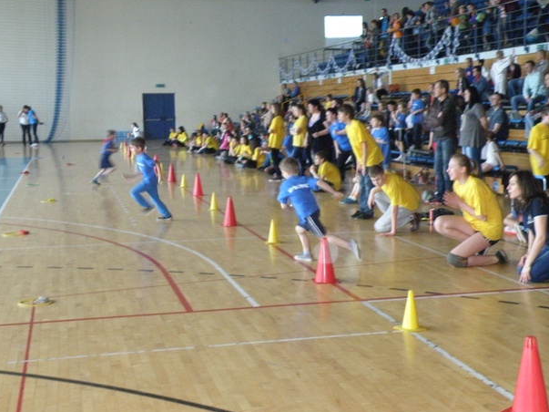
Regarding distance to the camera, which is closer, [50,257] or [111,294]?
[111,294]

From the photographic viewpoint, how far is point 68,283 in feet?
26.1

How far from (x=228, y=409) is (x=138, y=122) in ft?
112

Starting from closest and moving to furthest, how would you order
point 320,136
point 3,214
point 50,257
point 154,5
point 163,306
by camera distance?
point 163,306 → point 50,257 → point 3,214 → point 320,136 → point 154,5

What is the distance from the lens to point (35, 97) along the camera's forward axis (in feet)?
117

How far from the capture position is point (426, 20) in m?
24.4

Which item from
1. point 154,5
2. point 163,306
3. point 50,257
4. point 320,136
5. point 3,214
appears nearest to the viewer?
point 163,306

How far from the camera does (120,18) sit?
118ft

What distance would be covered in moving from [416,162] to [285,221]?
731 cm

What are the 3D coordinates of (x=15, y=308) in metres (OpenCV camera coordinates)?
(-2.39, 0.95, 6.98)

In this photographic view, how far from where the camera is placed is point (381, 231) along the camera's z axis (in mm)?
10904

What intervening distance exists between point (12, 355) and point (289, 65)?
111 ft

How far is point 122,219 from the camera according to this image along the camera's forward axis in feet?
40.9

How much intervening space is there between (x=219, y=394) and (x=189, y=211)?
344 inches

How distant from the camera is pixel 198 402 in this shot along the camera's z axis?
4.69 meters

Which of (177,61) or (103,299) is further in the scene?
(177,61)

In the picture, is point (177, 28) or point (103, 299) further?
point (177, 28)

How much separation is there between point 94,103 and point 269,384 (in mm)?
33453

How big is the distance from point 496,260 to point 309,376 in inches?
164

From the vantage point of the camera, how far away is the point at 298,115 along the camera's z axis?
17005mm

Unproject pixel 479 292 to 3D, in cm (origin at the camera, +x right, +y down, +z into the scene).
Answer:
(202, 85, 738)

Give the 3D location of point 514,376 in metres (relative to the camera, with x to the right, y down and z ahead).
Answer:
(1.62, 1.15, 5.04)

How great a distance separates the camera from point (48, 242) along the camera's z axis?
409 inches
